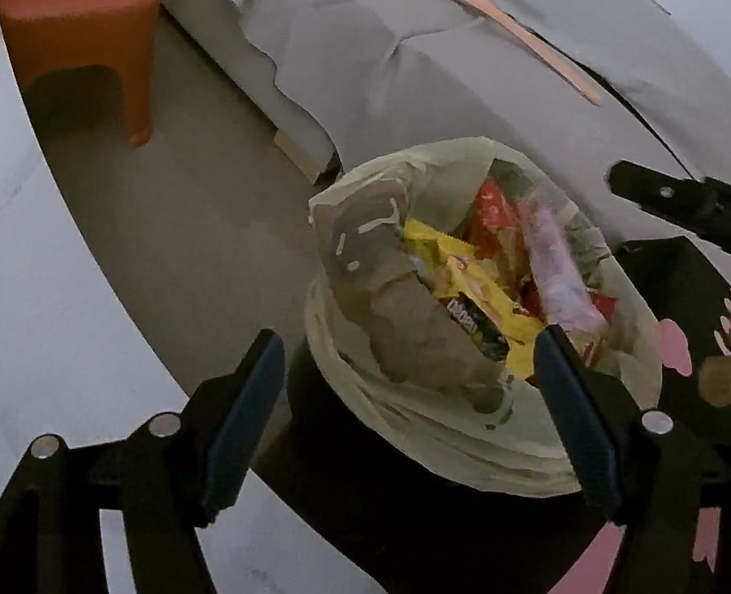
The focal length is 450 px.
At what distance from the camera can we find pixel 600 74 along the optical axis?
90.5cm

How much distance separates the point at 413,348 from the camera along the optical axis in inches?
7.95

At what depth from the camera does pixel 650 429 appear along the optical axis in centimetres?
7.0

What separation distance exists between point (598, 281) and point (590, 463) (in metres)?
0.27

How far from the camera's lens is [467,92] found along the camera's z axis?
0.58 meters

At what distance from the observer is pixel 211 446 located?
78mm

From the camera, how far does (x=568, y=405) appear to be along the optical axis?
9.1 cm

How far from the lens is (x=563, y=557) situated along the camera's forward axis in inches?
7.53

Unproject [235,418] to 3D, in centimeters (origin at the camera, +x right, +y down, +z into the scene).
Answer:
(-2.7, 2.6, 8.7)

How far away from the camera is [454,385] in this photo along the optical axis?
195 millimetres

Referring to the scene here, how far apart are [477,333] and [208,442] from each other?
0.547ft

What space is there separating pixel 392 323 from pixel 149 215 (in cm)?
68.6

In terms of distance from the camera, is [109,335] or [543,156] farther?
[543,156]

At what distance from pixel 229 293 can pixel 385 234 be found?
1.874 ft

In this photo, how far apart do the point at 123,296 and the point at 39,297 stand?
0.47m

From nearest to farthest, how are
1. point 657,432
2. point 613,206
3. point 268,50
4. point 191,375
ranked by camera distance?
point 657,432 < point 613,206 < point 191,375 < point 268,50

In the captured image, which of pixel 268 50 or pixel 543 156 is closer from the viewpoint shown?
pixel 543 156

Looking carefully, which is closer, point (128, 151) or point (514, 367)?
point (514, 367)

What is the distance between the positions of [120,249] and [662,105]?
124.4 centimetres

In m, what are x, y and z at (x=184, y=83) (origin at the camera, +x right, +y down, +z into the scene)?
(-0.452, -0.494, 0.917)

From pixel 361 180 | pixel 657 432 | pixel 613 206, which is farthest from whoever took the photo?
pixel 613 206

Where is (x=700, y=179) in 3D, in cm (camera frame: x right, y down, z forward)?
(84.8, -26.8, 86.1)

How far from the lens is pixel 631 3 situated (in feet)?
2.57
